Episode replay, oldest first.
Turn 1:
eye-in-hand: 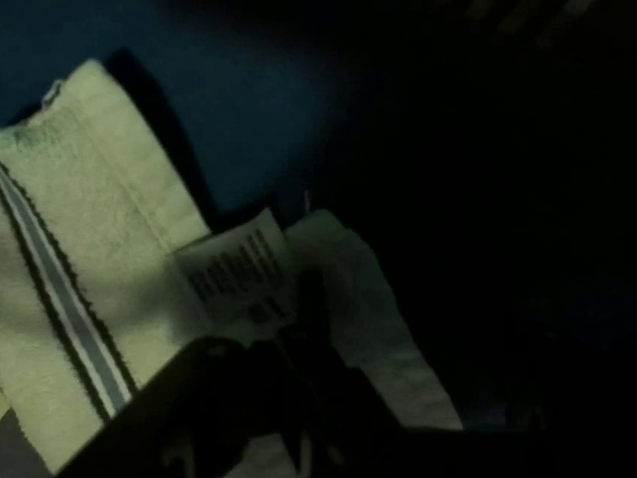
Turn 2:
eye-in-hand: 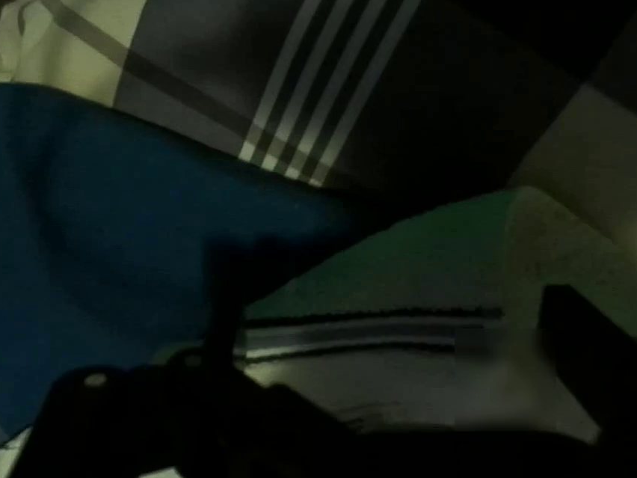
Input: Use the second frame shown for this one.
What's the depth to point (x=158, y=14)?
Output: 21.3 cm
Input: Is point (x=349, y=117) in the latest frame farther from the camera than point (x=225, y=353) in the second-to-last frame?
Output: yes
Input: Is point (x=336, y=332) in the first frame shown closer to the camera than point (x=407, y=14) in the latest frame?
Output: yes
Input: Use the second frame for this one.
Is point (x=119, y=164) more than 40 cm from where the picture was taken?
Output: no
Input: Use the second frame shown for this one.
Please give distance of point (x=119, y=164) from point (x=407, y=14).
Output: 12.3 cm
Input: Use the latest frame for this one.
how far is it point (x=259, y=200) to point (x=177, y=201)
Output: 3.3 cm
